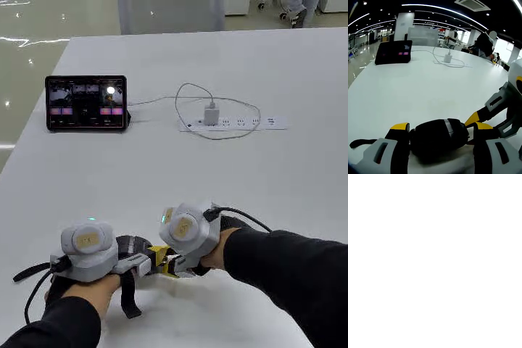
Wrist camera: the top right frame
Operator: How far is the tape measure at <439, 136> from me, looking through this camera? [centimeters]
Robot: 6.6 cm
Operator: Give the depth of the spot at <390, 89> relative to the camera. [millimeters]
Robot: 232 mm
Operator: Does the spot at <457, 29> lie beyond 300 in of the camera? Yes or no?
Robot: No
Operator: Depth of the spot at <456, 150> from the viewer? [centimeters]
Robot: 12.0 cm
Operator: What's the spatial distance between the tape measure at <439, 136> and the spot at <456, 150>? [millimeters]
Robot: 111 mm
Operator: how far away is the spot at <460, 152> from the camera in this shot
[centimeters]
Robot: 11.6 cm
